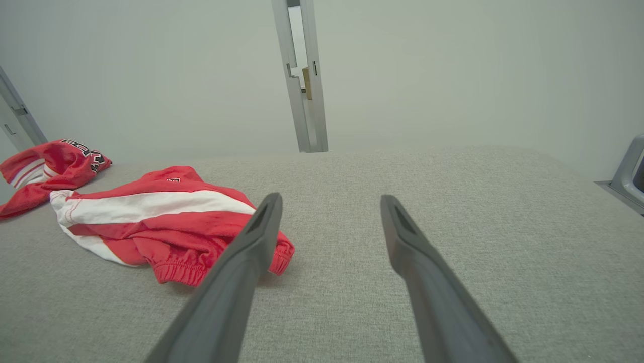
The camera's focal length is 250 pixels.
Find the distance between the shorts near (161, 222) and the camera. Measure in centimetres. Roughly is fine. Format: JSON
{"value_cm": 26}

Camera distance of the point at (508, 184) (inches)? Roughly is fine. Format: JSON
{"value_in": 13}

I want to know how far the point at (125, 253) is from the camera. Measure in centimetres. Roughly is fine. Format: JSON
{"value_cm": 26}

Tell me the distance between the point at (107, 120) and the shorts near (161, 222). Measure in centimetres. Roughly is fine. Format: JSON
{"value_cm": 82}

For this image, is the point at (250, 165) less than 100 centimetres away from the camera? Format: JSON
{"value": true}

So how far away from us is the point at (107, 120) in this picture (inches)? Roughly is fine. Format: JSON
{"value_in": 32}

